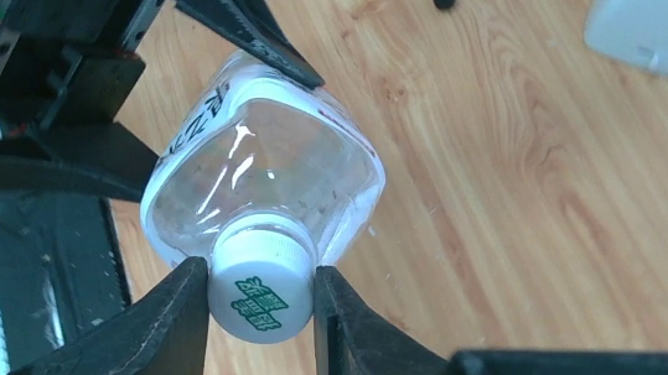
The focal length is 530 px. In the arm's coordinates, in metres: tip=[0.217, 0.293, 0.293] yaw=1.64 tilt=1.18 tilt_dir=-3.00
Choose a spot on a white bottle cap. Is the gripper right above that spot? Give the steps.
White bottle cap: pixel (258, 300)
Spot straight below the gripper: (260, 271)
Error right in the picture ≈ 0.001 m
Error up in the picture ≈ -0.009 m
Picture right, in the arm's axes = (cos(yaw), sin(yaw)) = (cos(1.64), sin(1.64)) = (-0.069, 0.998)
Picture up, in the arm's axes = (-sin(yaw), cos(yaw)) = (-0.998, -0.069)
Move = error right * picture right + error up * picture up = 0.001 * (-0.069, 0.998) + (-0.009) * (-0.998, -0.069) = (0.009, 0.002) m
Goal = tip + move = (0.217, 0.293) + (0.009, 0.002) = (0.226, 0.295) m
Distance to move = sqrt(0.009^2 + 0.002^2) = 0.009 m
Lined up (within 0.02 m)? 0.009 < 0.02, so yes
